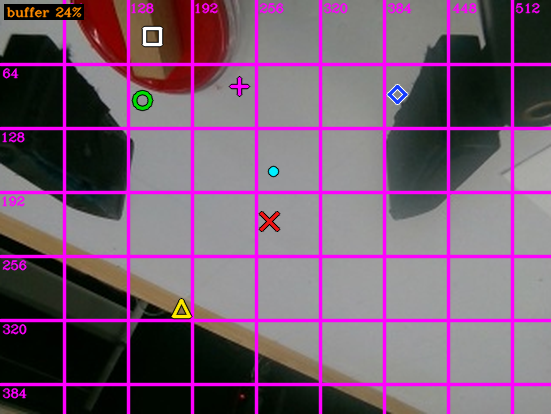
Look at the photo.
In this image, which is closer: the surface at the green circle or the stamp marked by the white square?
the stamp marked by the white square

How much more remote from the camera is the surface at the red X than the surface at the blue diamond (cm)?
9.8 cm

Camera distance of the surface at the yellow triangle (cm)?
47.9 cm

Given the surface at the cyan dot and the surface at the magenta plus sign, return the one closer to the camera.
the surface at the magenta plus sign

